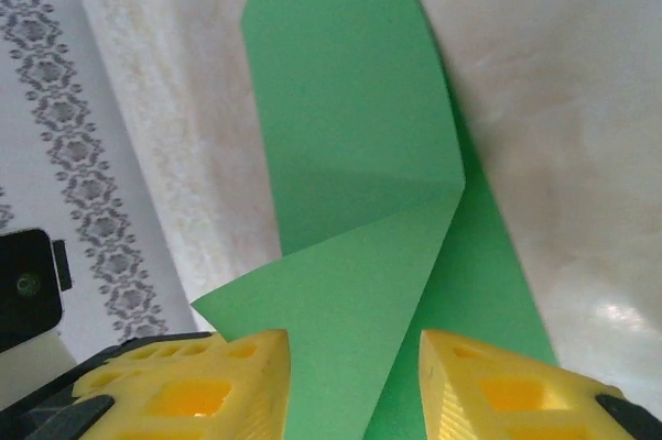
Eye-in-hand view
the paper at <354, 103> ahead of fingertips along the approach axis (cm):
7.0
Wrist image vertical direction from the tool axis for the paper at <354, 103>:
up
